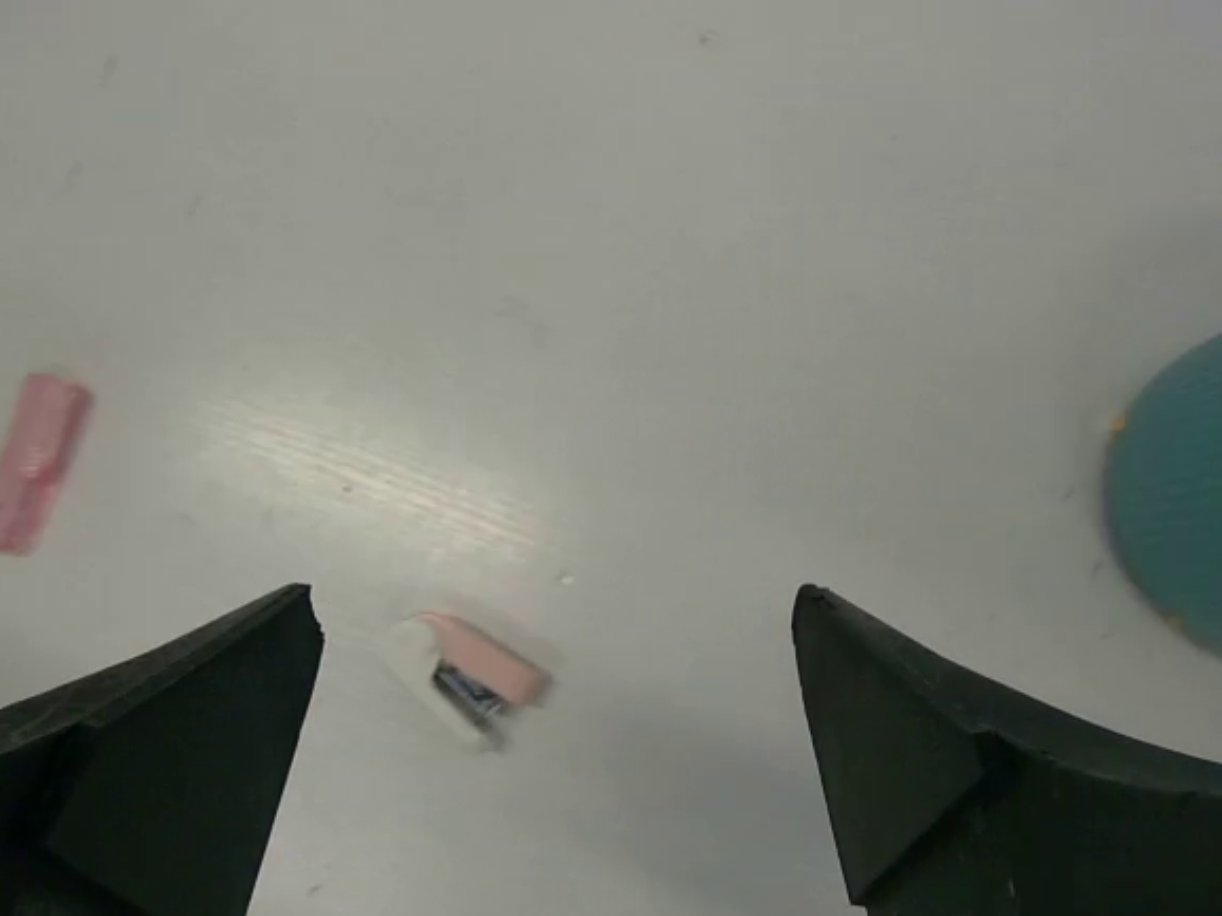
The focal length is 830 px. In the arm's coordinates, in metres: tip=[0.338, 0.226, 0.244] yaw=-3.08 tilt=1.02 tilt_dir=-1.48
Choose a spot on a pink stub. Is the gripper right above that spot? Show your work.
Pink stub: pixel (53, 402)
Where the gripper would land: (596, 615)
Gap right in the picture ≈ -0.254 m
Gap up in the picture ≈ 0.097 m
Picture right, in the arm's axes = (cos(yaw), sin(yaw)) = (cos(-3.08), sin(-3.08)) = (-0.998, -0.062)
Picture up, in the arm's axes = (-sin(yaw), cos(yaw)) = (0.062, -0.998)
Move = gap right · picture right + gap up · picture up = -0.254 · (-0.998, -0.062) + 0.097 · (0.062, -0.998) = (0.260, -0.081) m
Goal = tip + move = (0.338, 0.226) + (0.260, -0.081) = (0.598, 0.145) m
Distance to move = √(0.260² + (-0.081)²) = 0.272 m
Lined up (within 0.02 m)? 0.272 ≥ 0.02, so no
